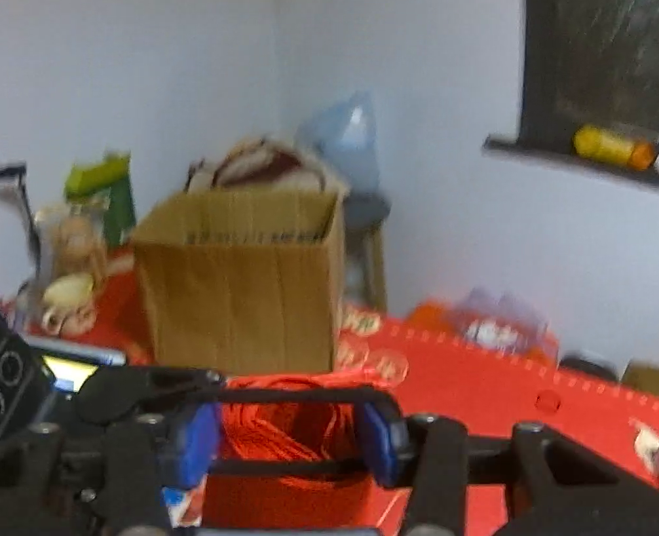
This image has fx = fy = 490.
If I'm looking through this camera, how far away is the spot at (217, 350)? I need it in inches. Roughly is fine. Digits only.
28
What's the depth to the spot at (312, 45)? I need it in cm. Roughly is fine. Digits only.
151
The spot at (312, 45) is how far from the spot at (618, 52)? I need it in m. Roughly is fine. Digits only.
0.98
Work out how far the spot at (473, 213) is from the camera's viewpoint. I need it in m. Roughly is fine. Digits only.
1.46
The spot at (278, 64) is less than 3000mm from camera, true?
yes
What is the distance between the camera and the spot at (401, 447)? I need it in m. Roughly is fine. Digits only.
0.10
